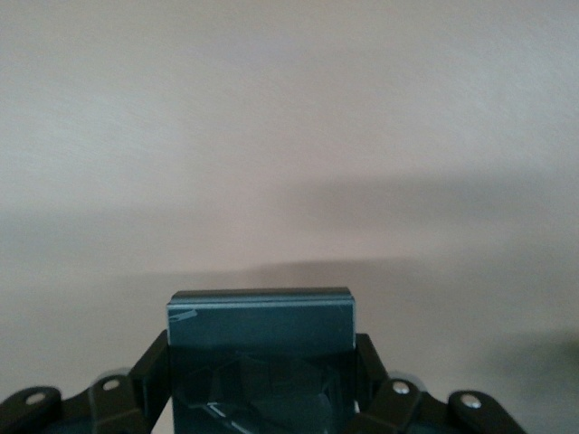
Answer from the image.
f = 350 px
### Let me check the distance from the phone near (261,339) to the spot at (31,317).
Approximately 18.3 centimetres.

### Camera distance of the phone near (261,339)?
Approximately 13.1 centimetres.

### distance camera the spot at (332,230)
Approximately 21.3 centimetres.

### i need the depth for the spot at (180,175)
Approximately 20.7 centimetres.

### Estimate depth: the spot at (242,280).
Approximately 21.9 centimetres.

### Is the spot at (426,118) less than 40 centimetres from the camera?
Yes.

